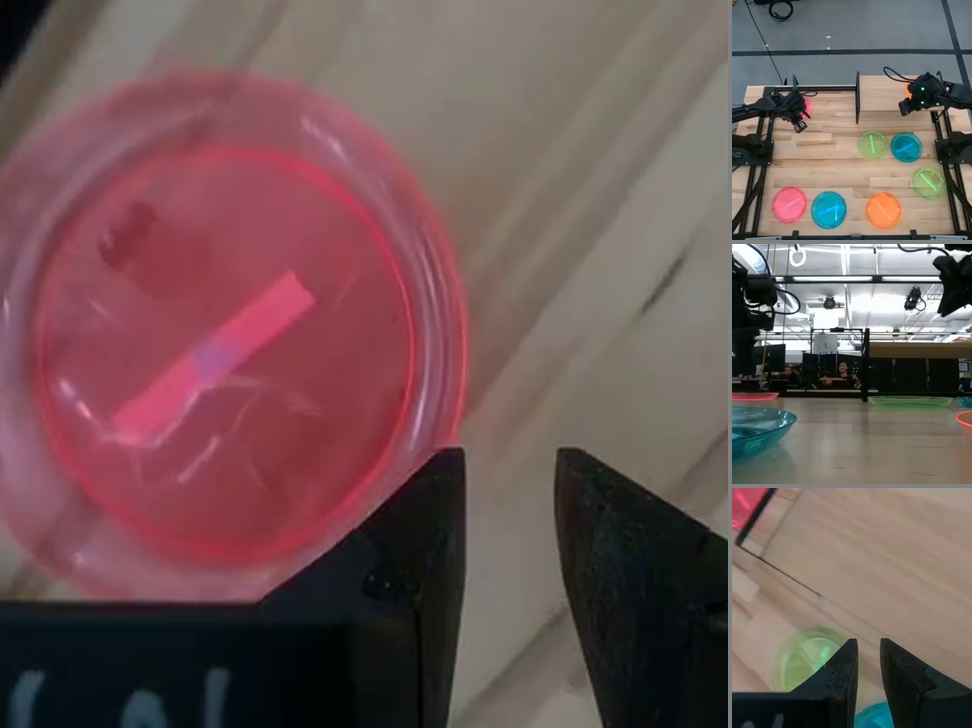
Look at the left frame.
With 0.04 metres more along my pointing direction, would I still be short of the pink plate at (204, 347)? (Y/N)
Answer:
Y.
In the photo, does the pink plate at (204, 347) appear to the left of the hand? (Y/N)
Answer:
Y.
